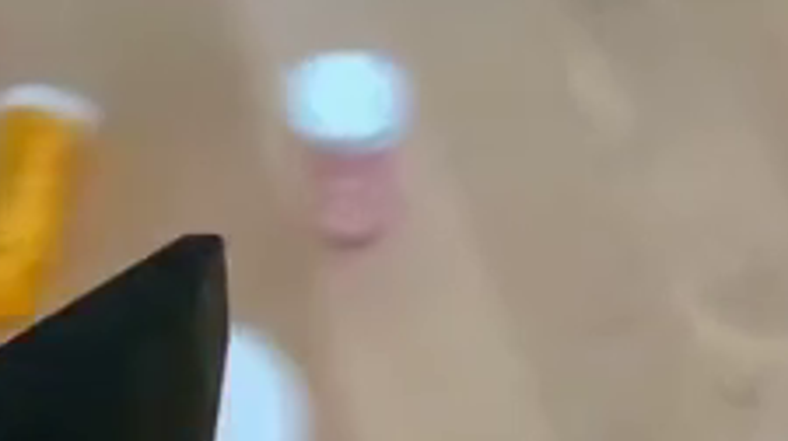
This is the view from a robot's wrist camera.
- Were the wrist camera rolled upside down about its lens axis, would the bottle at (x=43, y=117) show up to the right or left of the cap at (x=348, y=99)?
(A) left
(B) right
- B
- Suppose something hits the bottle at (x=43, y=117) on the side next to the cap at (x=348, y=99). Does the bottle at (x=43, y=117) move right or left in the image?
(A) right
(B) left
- B
